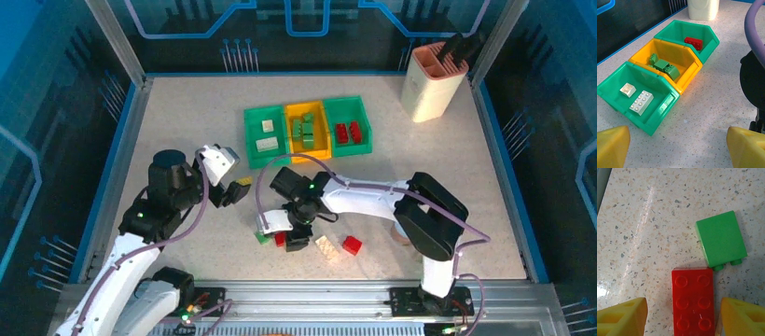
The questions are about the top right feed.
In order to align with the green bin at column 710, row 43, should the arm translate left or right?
right

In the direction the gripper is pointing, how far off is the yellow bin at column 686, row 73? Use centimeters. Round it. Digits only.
28

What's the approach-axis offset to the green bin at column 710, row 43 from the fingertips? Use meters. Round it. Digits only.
0.38

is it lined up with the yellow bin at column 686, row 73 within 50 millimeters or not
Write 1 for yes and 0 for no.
0

